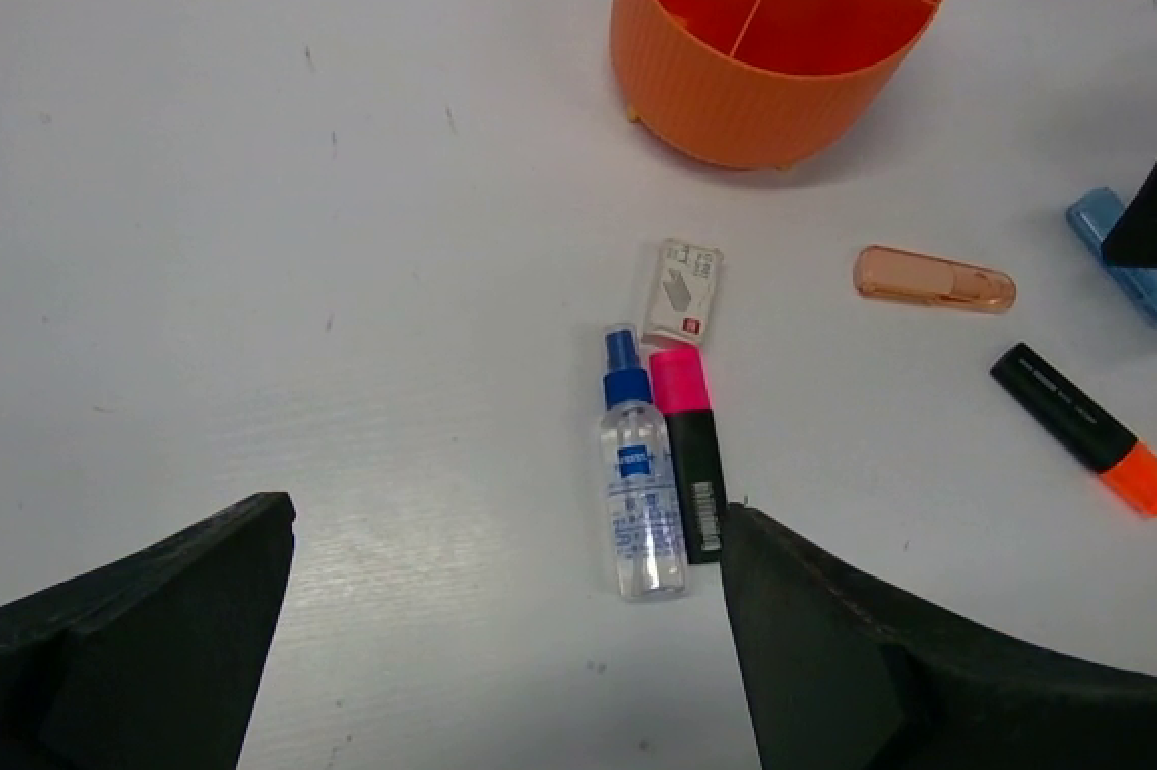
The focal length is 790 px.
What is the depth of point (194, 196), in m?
0.411
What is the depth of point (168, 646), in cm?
10.0
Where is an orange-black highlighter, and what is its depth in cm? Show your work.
Position in the image: (1105, 446)
Opposite edges: (1071, 450), (1104, 412)
Size in pixels = sqrt((1104 - 1071)^2 + (450 - 412)^2) = 50 px
Actual size: about 2.4 cm
Distance = focal length * actual size / size in pixels = 790 * 2.4 / 50 = 37.9 cm
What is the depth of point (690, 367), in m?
0.388
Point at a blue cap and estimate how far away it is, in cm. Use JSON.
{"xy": [625, 381], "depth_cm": 37.7}
